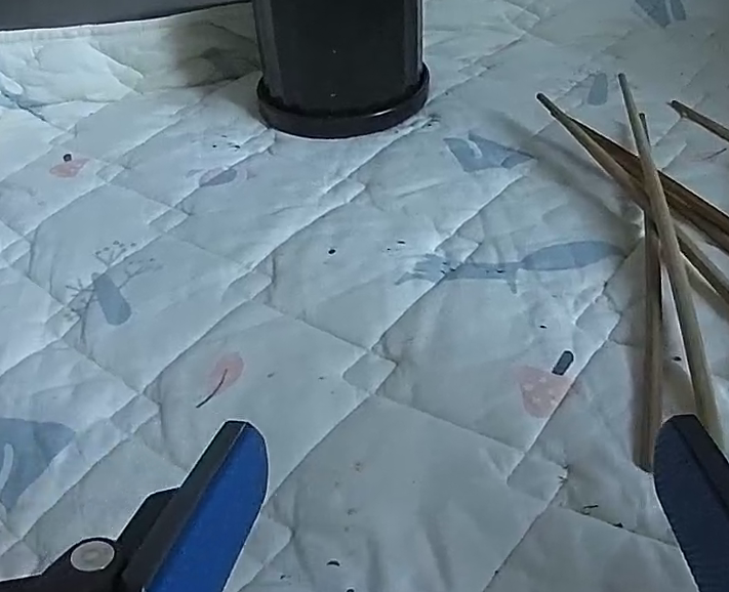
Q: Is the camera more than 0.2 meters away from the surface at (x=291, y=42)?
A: yep
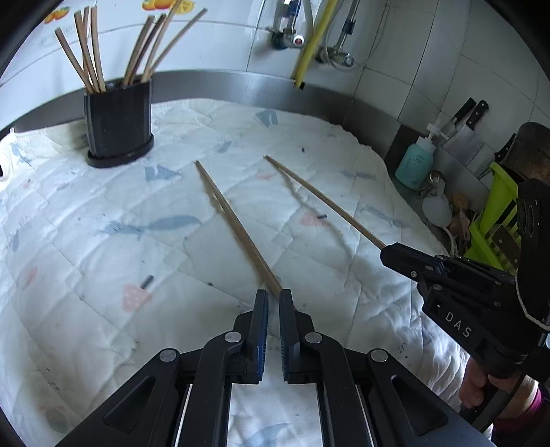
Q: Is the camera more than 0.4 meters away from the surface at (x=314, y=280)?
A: nope
